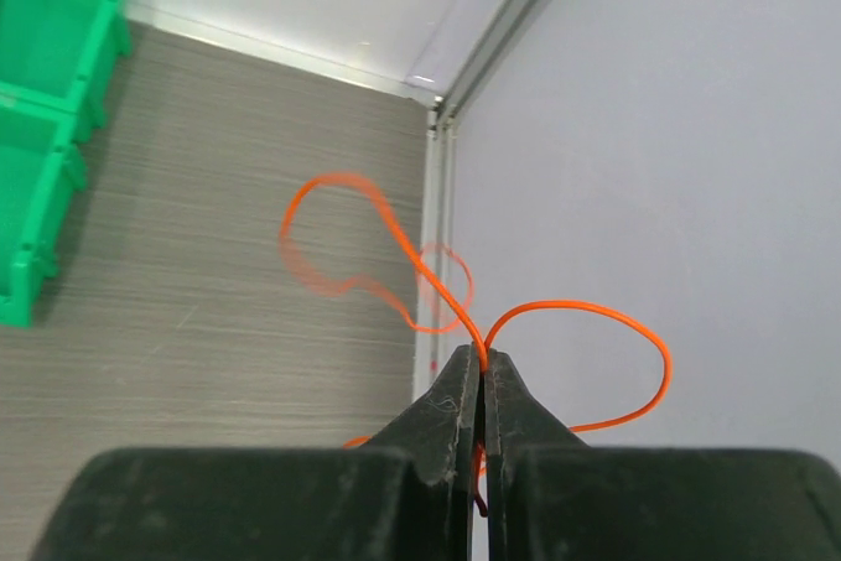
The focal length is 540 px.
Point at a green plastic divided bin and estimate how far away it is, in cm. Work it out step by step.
Position in the image: (24, 164)
Edge pixels: (25, 104), (25, 325)
Span in pixels = 325 − 104 = 221 px
Physical span ≈ 18.5 cm
Distance from the camera = focal length × physical span / span in pixels = 540 × 18.5 / 221 = 45.2 cm
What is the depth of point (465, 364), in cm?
12.7
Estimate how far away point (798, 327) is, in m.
0.256
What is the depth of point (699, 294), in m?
0.314
